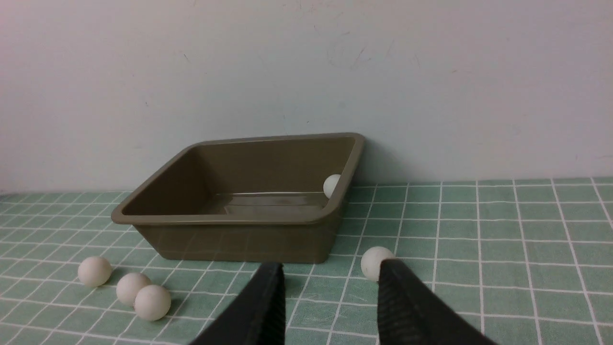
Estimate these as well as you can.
(1) Roughly how far is the surface at (8,281) from the surface at (305,147) in the actual scene? [centimetres] Just the number.
Solution: 47.8
(2) If you measured from the camera, would the surface at (176,60) or the surface at (56,159) be closer?
Solution: surface at (176,60)
(3) Range to the surface at (39,223)? [centimetres] Just the number.
Solution: 78.4
(4) Report the depth value at the surface at (305,147). [centimetres] Just the number.
Solution: 66.2
(5) Could you work out the distance between the surface at (56,159) and the surface at (388,199)? [centimetres] Just the number.
Solution: 64.4
(6) What's the depth to the surface at (255,211)? [centimetres] Just the number.
Solution: 67.7
(7) What is the distance between the camera and the surface at (8,281)? [centimetres] Just the number.
Solution: 63.6
